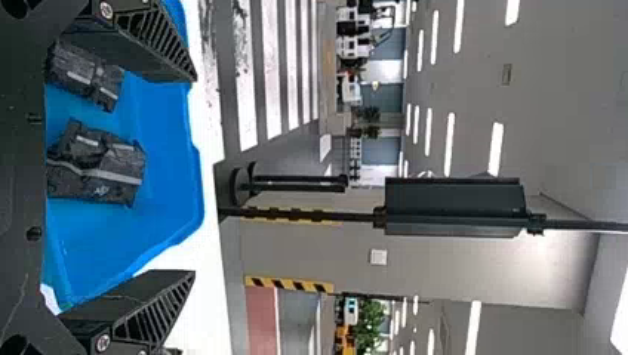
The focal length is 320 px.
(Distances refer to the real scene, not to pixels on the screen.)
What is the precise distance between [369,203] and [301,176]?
0.66 meters

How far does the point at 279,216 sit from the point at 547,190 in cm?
257.5

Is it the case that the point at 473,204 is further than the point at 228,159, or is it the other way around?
the point at 228,159

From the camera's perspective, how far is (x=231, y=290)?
258.6cm

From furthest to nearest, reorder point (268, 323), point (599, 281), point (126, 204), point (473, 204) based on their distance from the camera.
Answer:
point (268, 323) → point (599, 281) → point (473, 204) → point (126, 204)

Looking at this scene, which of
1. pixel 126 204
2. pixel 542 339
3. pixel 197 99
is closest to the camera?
pixel 126 204

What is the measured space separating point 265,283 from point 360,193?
1188 mm

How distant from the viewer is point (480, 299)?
2495mm

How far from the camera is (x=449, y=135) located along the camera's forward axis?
6284 millimetres

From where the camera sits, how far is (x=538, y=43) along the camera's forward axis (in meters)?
3.15

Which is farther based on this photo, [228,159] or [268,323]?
[268,323]

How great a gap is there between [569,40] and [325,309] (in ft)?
23.84

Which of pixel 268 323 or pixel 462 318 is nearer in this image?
pixel 268 323

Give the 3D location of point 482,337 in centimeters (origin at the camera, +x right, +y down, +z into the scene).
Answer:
(228.4, 220.9, 432.6)

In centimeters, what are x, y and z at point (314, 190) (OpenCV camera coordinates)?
(0.2, 10.8, 253.5)

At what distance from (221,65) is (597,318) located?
3.22 m

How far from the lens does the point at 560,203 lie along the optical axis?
269.5 centimetres

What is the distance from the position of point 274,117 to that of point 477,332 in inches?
160.82

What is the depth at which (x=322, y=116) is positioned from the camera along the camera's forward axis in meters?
6.91

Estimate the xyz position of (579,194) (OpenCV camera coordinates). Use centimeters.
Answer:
(206.2, 14.1, 246.5)

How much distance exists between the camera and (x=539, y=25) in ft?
10.30

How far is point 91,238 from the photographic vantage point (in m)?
0.37

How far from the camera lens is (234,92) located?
8.393 ft
